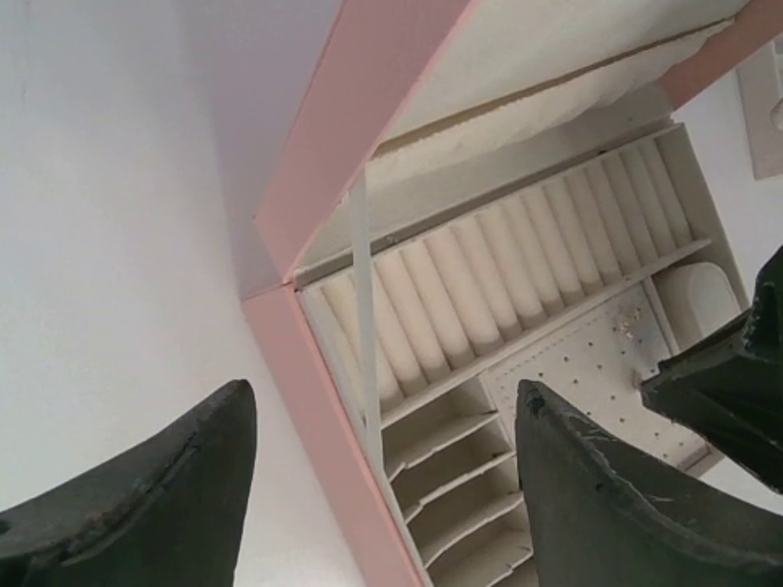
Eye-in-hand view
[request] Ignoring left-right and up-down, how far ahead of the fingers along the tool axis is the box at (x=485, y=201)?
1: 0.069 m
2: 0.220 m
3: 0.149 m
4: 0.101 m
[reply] 3
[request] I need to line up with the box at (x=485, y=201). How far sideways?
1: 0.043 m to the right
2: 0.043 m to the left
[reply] 1
